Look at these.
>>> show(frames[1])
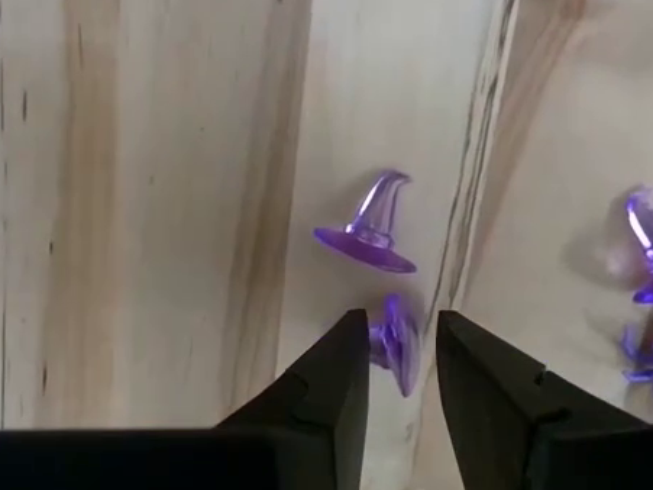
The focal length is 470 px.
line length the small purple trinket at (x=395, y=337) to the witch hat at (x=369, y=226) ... 1.1 inches
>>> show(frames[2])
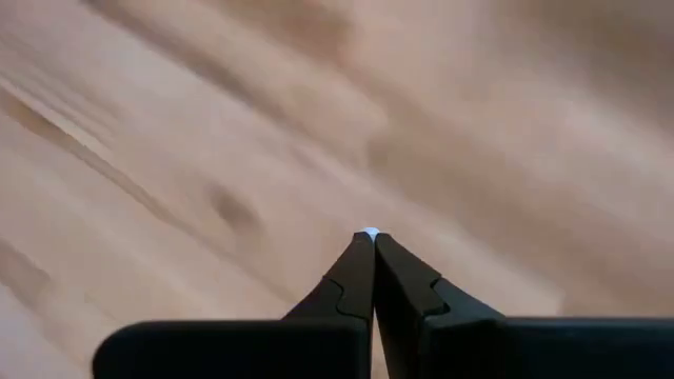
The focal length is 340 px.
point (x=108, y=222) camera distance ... 9.6 inches
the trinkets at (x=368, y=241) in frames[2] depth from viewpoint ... 3.8 inches
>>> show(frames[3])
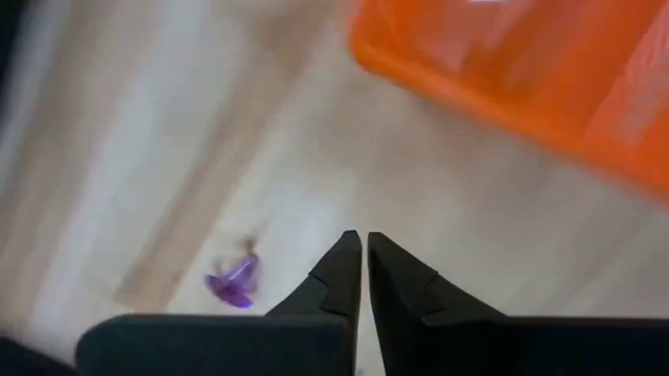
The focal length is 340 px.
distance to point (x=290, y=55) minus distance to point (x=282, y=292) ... -1.3 inches
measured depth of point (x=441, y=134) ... 5.2 inches
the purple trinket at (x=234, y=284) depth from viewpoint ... 6.1 inches
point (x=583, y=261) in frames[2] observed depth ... 7.5 inches
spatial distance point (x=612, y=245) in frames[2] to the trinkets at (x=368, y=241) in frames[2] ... 6.7 inches
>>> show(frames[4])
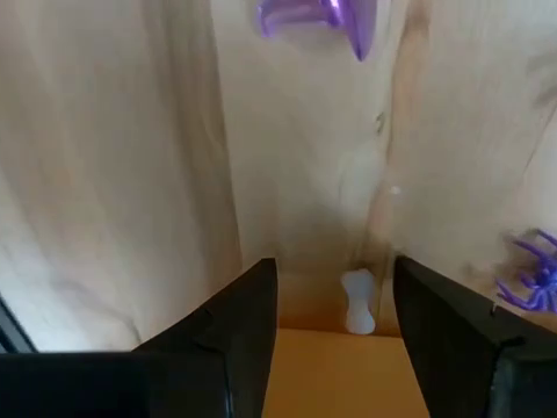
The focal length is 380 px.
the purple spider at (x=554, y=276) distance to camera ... 3.8 inches
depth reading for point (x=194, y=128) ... 3.6 inches
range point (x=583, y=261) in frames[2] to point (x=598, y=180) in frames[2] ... 1.8 inches
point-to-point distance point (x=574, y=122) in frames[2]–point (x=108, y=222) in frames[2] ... 12.4 inches
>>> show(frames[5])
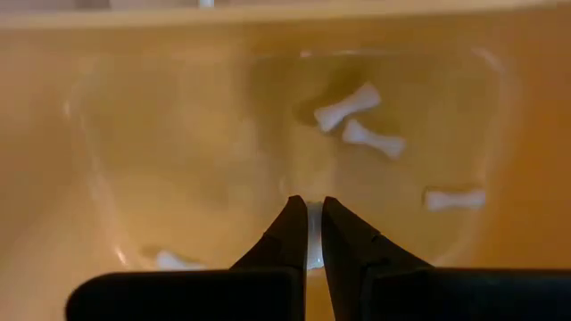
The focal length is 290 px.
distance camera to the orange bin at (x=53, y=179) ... 4.6 inches
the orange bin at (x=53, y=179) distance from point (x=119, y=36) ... 2.6 inches
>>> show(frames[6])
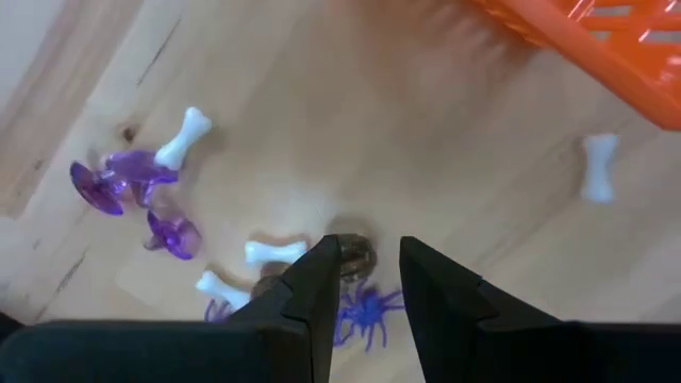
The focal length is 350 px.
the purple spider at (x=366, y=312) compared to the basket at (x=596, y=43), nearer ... the basket
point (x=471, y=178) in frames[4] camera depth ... 3.4 inches
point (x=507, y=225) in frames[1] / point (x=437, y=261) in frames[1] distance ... 0.7 inches
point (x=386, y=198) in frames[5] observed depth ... 4.8 inches
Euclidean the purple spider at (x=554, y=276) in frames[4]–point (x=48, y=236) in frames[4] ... 5.8 inches
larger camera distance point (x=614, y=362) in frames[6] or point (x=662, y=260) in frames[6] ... point (x=662, y=260) in frames[6]
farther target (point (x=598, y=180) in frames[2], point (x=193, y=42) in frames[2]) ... point (x=193, y=42) in frames[2]
